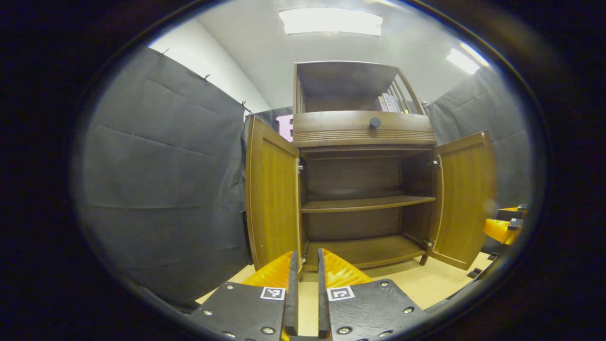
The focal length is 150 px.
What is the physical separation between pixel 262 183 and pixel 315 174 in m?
0.546

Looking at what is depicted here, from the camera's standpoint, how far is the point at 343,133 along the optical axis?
561 mm

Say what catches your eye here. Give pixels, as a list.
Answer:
- square black-and-white markers (272, 292)

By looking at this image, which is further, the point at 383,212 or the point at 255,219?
the point at 383,212

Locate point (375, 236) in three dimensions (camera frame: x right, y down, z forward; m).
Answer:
(0.474, 0.464, 0.829)

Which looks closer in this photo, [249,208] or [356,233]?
[249,208]

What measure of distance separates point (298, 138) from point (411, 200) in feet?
1.995

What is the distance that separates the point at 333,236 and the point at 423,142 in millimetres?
776

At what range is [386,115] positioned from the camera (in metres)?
0.548

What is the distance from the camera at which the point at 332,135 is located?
0.566m

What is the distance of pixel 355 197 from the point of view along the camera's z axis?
0.826 meters

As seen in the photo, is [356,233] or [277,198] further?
[356,233]

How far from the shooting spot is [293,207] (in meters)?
0.522

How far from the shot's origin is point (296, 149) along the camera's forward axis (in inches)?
22.23

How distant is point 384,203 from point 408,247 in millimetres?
381

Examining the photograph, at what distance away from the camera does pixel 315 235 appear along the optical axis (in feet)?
2.829

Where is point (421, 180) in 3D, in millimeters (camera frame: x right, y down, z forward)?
(621, 43, 611)

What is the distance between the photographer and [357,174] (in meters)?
0.831
